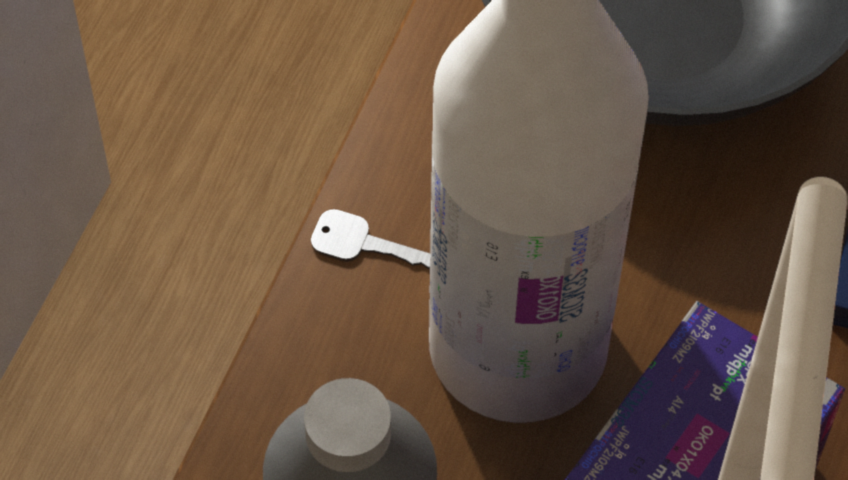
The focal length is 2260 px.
**Question:** If you stretched a string from the key at (357,240) straight to the surface at (641,177), how long would it be? Answer in centimetres.
**Answer:** roughly 13.0 cm

**Question:** Give an estimate of the distance between the surface at (316,64) and the surface at (623,213). Answer in centimetres.
**Answer:** roughly 108.6 cm

**Question:** does the camera sit more than 200 cm from the surface at (581,314)
Reply YES or NO.
**Answer:** NO

**Question:** depth from camera for the key at (357,240)
Answer in centimetres.
**Answer:** roughly 98.0 cm

